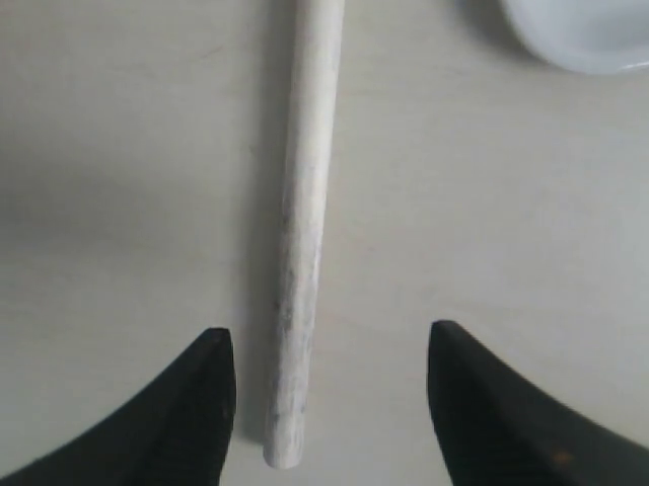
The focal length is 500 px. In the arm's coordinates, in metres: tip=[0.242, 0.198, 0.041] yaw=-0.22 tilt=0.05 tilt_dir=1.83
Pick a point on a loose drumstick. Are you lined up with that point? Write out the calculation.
Loose drumstick: pixel (299, 233)
Going straight down, the gripper lands at: (329, 270)
Offset right in the picture: about -0.011 m
Offset up in the picture: about 0.013 m
Picture right, in the arm's axes = (cos(yaw), sin(yaw)) = (cos(-0.22), sin(-0.22)) = (0.976, -0.218)
Picture up, in the arm's axes = (-sin(yaw), cos(yaw)) = (0.218, 0.976)
Move = offset right * picture right + offset up * picture up = -0.011 * (0.976, -0.218) + 0.013 * (0.218, 0.976) = (-0.008, 0.015) m
New position = tip + move = (0.242, 0.198) + (-0.008, 0.015) = (0.234, 0.213) m
Length of the move = sqrt((-0.008)^2 + 0.015^2) = 0.017 m
Lined up (within 0.02 m)? 0.017 < 0.02, so yes
